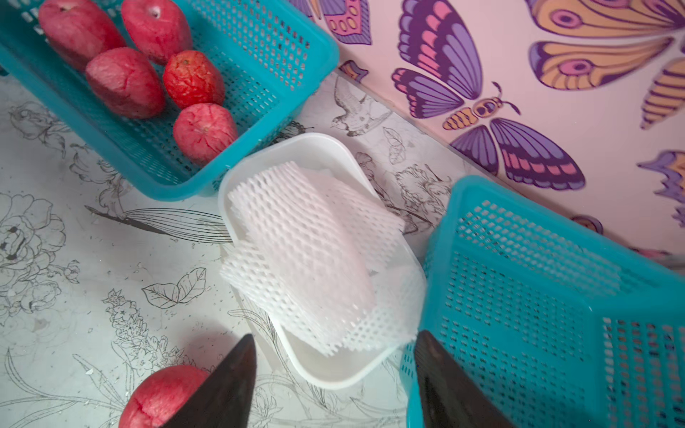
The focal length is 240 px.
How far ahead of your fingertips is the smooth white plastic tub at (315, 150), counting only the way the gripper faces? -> About 24.9 cm
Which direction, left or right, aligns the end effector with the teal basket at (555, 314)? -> Right
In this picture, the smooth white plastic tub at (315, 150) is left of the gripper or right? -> Left
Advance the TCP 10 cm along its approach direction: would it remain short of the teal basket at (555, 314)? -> Yep
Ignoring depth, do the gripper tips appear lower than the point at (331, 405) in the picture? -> Nope
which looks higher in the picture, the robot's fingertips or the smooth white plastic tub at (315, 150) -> The smooth white plastic tub at (315, 150)
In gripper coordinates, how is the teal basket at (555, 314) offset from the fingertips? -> Right 32.5 cm, down 20.3 cm, forward 19.7 cm
